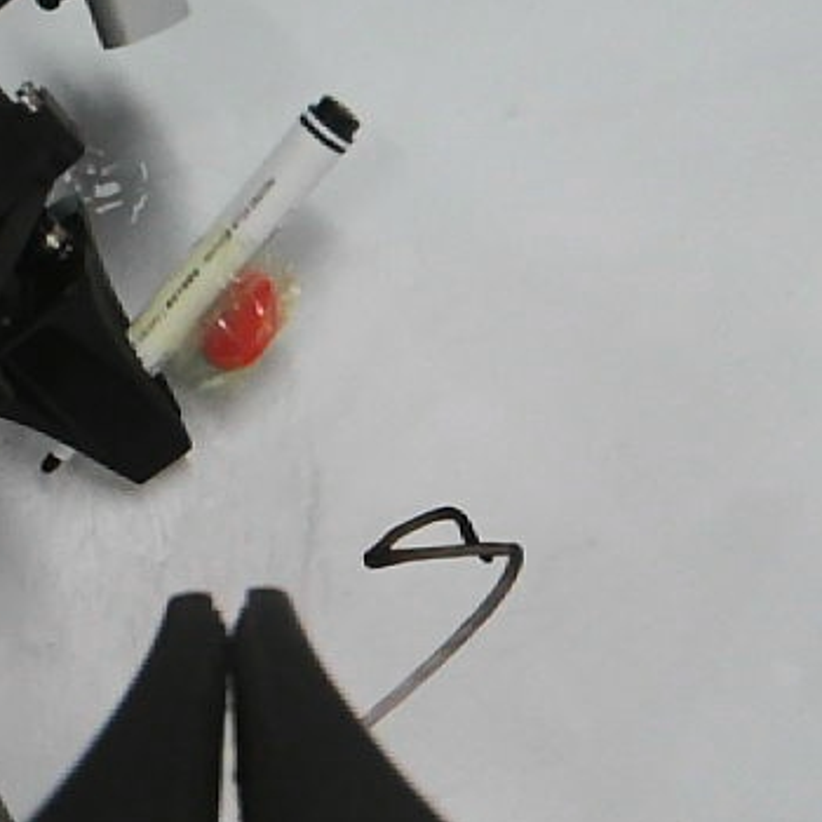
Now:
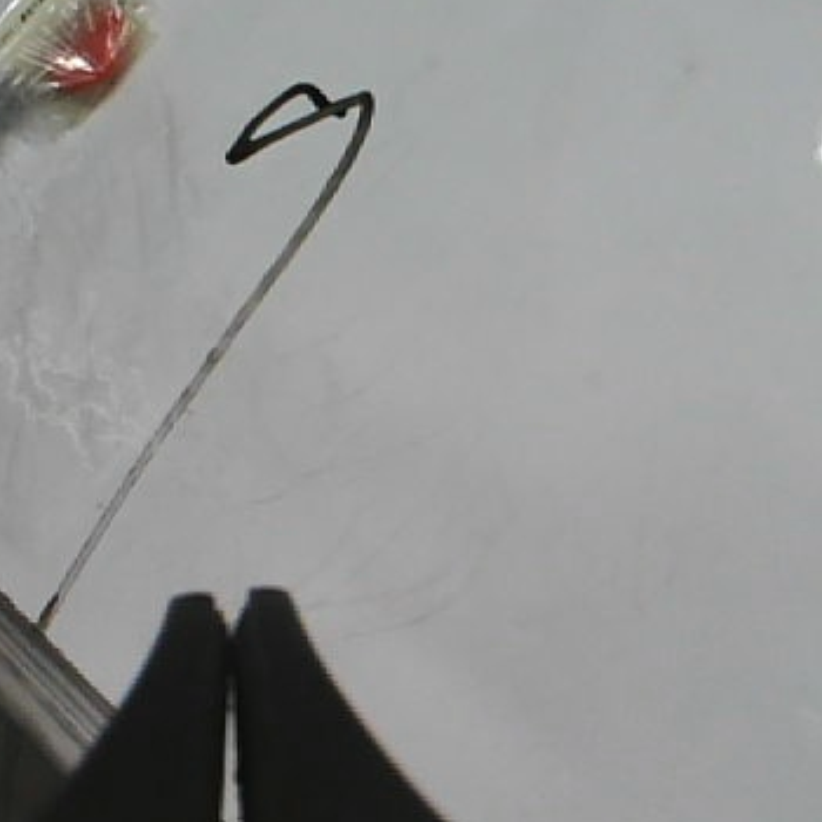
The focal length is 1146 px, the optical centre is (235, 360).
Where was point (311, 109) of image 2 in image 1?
[457, 540]
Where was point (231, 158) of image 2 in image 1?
[368, 560]
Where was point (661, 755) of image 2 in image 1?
out of view
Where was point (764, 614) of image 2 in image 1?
out of view
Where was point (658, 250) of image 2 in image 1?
out of view
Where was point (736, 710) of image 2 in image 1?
out of view
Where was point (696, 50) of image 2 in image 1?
out of view
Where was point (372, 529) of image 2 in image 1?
out of view
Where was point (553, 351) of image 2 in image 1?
out of view
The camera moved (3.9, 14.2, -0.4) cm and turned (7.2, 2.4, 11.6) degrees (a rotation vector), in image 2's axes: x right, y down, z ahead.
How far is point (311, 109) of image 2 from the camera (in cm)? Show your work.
In image 1: (457, 540)
Lens distortion: small
Without the rotation = (457, 540) rotated by (-7.2, -2.4, -11.6) degrees = (460, 643)
Shift in y = 643 - 109 = 534 px
Pixels from centre = 643 - 360 = 283 px
Depth = (focal length * move down - pixels from centre * move ahead) / shift = (1146 * 14.2 - 283 * (-0.4)) / 534 = (16273.2 - (-113.2)) / 534 = 16386.4 / 534 = 30.7 cm
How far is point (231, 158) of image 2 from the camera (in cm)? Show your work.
In image 1: (368, 560)
Lens distortion: small
Without the rotation = (368, 560) rotated by (-7.2, -2.4, -11.6) degrees = (376, 683)
Shift in y = 683 - 158 = 525 px
Pixels from centre = 683 - 360 = 323 px
Depth = (focal length * move down - pixels from centre * move ahead) / shift = (1146 * 14.2 - 323 * (-0.4)) / 525 = (16273.2 - (-129.2)) / 525 = 16402.4 / 525 = 31.2 cm
